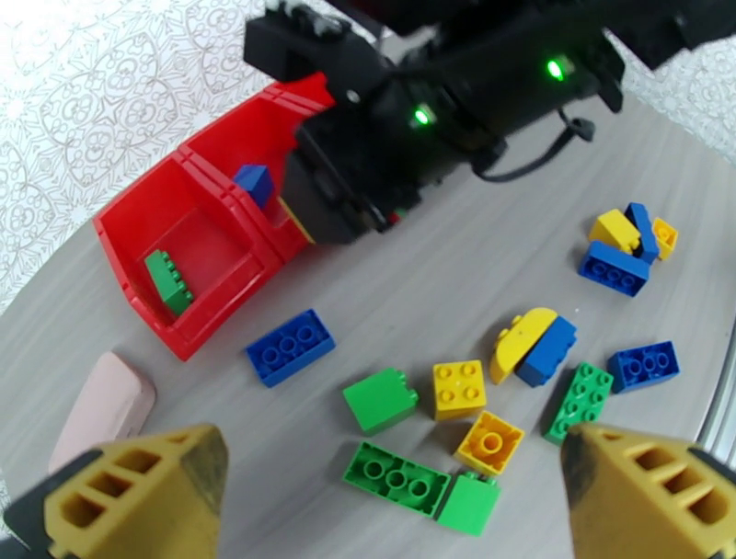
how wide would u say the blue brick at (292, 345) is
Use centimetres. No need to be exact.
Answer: 4 cm
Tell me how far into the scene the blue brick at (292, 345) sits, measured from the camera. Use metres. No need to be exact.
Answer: 0.29 m
